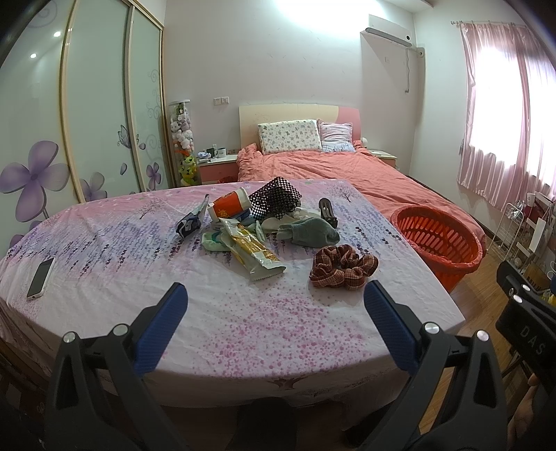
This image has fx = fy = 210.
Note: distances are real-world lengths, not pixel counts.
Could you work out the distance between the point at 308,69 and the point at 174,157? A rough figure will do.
approximately 188 cm
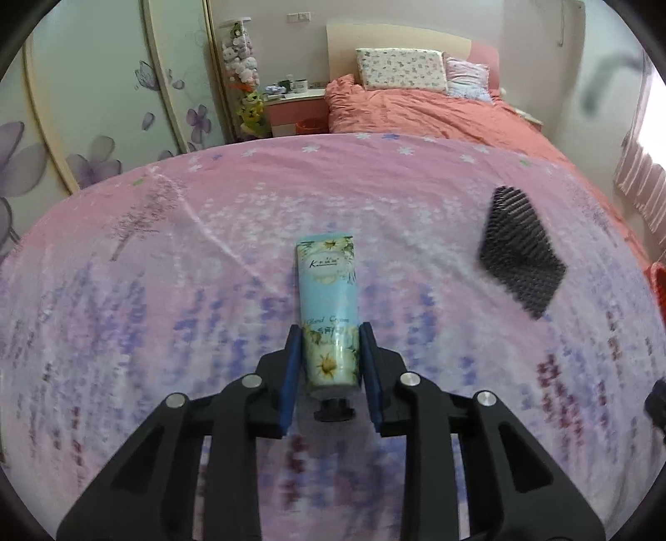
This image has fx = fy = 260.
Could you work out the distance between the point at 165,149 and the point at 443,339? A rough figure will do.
approximately 147 cm
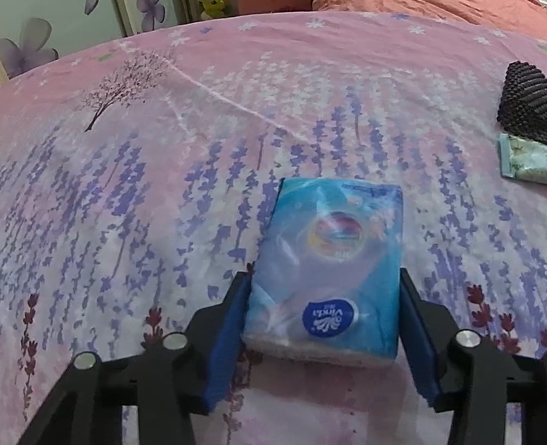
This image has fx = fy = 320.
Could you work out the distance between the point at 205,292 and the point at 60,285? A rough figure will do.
approximately 9 cm
